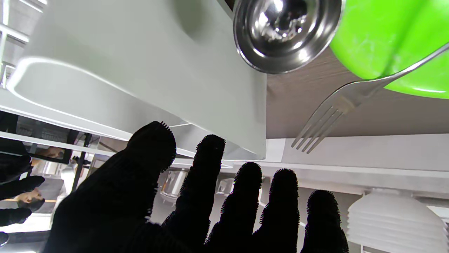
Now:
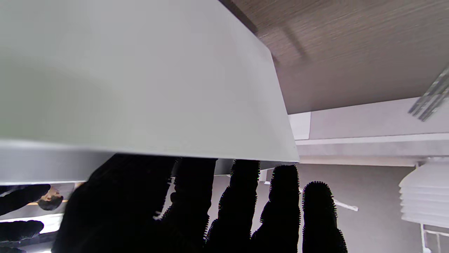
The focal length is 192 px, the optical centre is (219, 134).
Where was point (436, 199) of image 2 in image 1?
[375, 225]
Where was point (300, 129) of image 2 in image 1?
[276, 153]
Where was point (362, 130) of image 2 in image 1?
[324, 159]
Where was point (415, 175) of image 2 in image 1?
[361, 202]
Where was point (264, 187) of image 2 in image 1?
hidden
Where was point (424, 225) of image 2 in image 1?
[363, 246]
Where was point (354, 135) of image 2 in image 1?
[317, 163]
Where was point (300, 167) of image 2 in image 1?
hidden
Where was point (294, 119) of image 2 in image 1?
[271, 143]
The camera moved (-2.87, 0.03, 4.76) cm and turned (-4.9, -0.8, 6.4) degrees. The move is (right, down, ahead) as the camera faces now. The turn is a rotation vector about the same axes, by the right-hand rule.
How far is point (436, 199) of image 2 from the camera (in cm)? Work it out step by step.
In image 1: (375, 225)
Lens distortion: too large to triangulate
Depth ≈ 23.2 cm
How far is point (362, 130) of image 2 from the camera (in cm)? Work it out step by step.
In image 1: (324, 159)
Lens distortion: small
Corrected for the turn = (324, 159) rotated by (4.9, 0.8, -6.4) degrees = (328, 131)
Shift in x = 328 − 362 = -34 px
Pixels from centre = 328 − 219 = 109 px
Depth = (focal length × move right − pixels from centre × move ahead) / shift = (192 × (-2.87) − 109 × 4.76) / (-34) = (-551.04 − 518.84) / (-34) = -1069.88 / (-34) = 31.5 cm
